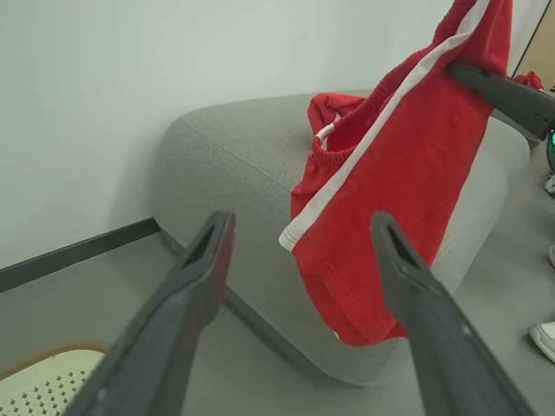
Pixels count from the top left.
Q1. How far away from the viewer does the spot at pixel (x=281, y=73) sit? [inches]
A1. 33 in

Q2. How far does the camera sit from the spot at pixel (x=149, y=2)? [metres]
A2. 0.55 m

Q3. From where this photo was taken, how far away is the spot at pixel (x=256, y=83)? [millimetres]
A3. 807 mm

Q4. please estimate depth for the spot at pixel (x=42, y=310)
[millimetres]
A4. 608 mm

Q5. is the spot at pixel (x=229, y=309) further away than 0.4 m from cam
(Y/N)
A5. Y

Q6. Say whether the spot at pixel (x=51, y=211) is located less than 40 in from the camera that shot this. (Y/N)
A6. Y

